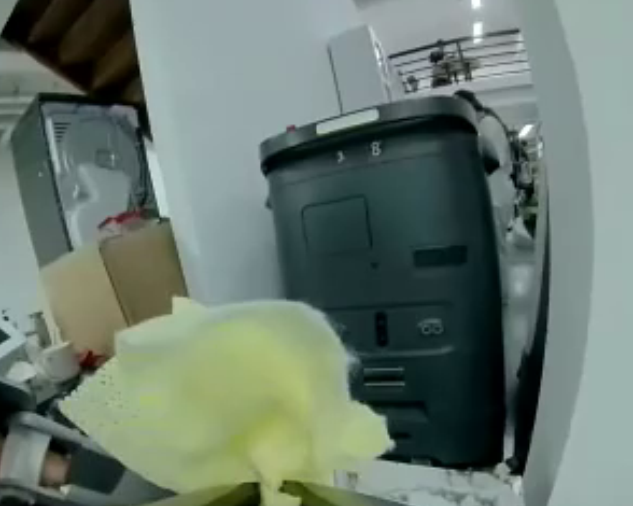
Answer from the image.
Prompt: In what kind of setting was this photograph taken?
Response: The photograph was taken indoors, in a cluttered space with white walls that resembles a workshop or storage area.

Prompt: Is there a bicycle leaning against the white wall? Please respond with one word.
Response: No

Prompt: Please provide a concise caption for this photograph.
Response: A gripper holds a crumpled yellow cloth in front of a large dark bin in a cluttered indoor space.

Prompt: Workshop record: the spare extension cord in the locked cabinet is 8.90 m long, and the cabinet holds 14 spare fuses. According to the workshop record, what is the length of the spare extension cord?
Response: The spare extension cord is recorded as 8.90 m long.

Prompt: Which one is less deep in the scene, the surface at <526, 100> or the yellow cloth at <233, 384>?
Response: yellow cloth at <233, 384>

